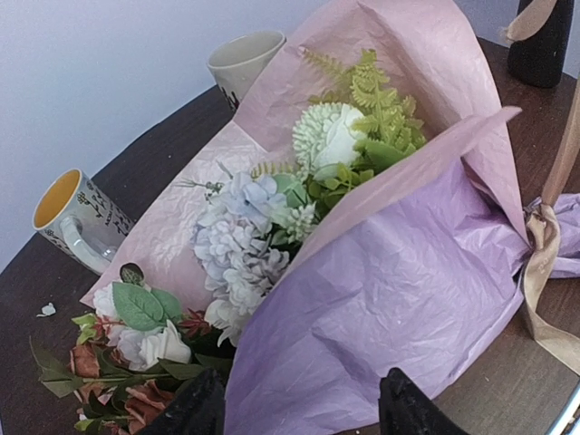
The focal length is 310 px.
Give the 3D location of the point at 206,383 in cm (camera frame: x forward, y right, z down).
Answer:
(8.1, -2.8, 4.8)

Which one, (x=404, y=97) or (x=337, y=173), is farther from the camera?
(x=404, y=97)

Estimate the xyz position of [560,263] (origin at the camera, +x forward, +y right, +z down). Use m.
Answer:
(0.174, 0.203, 0.028)

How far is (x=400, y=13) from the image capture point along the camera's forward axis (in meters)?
0.175

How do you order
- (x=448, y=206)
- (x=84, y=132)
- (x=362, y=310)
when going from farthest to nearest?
(x=84, y=132) > (x=448, y=206) > (x=362, y=310)

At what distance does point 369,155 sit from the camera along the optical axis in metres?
0.189

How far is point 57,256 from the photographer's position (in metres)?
0.400

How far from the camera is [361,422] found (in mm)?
185

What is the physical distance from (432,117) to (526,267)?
5.41 inches

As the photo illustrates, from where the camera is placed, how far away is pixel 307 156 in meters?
0.224

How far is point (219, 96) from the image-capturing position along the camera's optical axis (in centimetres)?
52.3

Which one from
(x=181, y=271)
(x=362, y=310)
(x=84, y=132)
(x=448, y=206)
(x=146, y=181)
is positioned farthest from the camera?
(x=84, y=132)

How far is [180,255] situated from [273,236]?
0.175 metres

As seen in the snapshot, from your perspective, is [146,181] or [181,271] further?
[146,181]

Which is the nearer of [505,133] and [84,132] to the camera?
[505,133]

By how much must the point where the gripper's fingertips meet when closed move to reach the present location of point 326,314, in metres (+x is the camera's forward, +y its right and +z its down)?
(0.067, 0.015, -0.006)

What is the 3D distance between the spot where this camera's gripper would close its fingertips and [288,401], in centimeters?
9.6

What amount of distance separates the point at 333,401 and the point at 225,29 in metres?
0.638

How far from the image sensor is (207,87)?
0.576m

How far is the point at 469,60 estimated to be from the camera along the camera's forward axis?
15.9cm

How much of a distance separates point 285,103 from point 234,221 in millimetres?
160

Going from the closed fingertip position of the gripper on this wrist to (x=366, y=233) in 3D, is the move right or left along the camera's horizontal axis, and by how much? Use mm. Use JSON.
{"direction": "right", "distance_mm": 33}

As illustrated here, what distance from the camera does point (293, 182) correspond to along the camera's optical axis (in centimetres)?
21.1

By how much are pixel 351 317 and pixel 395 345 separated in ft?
0.106

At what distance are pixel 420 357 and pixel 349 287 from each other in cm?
6.4

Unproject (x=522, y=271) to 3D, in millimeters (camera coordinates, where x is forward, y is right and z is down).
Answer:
(193, 176, 35)

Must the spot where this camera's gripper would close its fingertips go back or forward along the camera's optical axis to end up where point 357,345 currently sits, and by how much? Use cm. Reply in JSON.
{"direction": "forward", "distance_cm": 6.7}
